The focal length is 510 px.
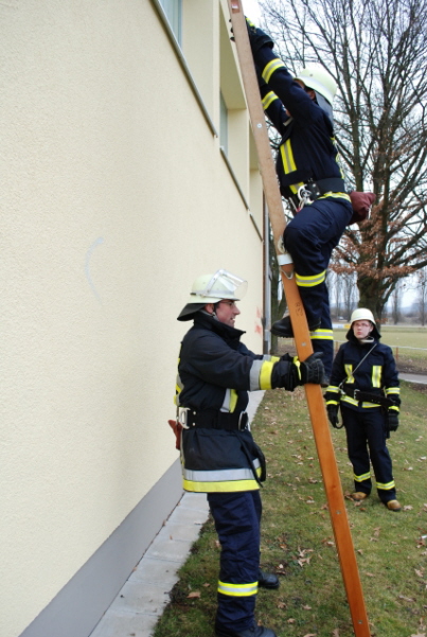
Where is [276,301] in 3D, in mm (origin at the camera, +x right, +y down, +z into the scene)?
(2933, -795, 23812)

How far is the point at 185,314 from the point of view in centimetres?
302

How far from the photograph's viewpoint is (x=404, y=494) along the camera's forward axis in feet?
18.5

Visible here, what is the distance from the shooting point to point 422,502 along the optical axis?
5.40m

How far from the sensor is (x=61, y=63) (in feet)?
7.75

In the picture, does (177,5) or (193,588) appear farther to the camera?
(177,5)

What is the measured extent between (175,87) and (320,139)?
1.88 metres

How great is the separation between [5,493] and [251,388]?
131 cm

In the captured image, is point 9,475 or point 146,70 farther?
point 146,70

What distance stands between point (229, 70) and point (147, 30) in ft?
17.9

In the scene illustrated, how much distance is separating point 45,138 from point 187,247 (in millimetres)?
2746

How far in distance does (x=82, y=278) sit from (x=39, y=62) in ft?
3.27

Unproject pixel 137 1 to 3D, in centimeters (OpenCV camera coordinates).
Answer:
(-52, -216, 346)

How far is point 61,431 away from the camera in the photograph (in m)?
2.42

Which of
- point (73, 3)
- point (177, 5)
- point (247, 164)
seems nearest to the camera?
point (73, 3)

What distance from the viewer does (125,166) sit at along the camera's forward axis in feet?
10.5

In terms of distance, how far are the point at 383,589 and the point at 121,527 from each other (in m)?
1.92

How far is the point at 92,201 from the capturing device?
108 inches

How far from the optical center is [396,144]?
1739cm

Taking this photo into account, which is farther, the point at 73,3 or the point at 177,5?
the point at 177,5

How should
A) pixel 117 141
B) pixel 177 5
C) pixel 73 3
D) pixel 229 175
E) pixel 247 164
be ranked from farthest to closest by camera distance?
pixel 247 164, pixel 229 175, pixel 177 5, pixel 117 141, pixel 73 3

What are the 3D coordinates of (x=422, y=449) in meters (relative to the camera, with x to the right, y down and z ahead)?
(3.24, 2.04, 7.88)

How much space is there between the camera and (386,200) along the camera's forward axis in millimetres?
18094
